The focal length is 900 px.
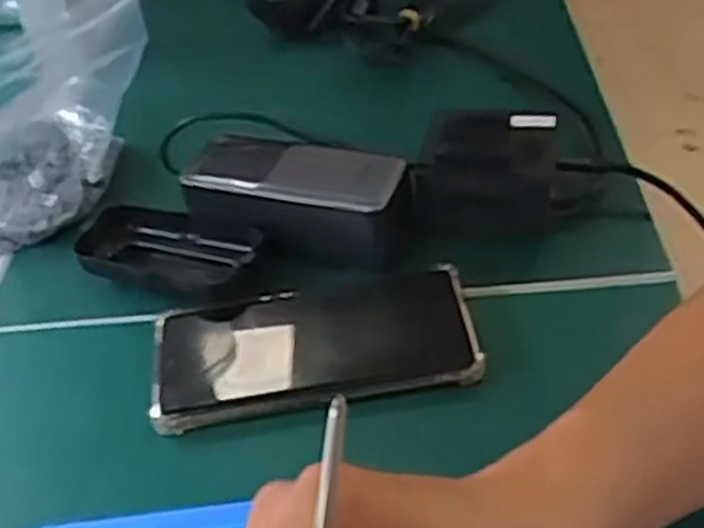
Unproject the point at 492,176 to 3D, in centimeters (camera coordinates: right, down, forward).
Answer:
(7.9, -5.0, 50.8)

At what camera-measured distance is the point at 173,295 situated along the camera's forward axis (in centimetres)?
50.7

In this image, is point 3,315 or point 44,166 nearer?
point 3,315

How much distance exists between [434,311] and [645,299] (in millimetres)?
120

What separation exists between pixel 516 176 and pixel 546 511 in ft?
0.95

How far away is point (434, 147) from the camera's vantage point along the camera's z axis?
51.4 cm

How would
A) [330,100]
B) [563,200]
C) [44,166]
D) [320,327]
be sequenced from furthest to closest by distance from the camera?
[330,100]
[44,166]
[563,200]
[320,327]

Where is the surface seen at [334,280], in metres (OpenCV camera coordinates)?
(-0.010, 0.009, 0.509)

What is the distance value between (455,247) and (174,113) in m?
0.35

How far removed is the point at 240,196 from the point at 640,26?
0.822 feet

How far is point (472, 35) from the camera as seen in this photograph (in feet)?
2.58

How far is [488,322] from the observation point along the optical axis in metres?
0.50

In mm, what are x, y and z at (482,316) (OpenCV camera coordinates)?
(73, 30, 503)

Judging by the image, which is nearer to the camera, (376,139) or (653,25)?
(653,25)

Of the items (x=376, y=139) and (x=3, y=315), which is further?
(x=376, y=139)

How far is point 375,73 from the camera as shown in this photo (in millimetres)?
739

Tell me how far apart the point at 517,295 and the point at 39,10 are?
475 mm

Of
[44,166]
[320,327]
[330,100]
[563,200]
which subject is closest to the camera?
[320,327]

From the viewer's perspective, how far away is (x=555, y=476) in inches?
10.13

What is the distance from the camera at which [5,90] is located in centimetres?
47.9

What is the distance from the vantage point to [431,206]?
1.692 ft

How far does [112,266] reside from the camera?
52.3 centimetres

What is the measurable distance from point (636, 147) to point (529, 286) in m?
0.16
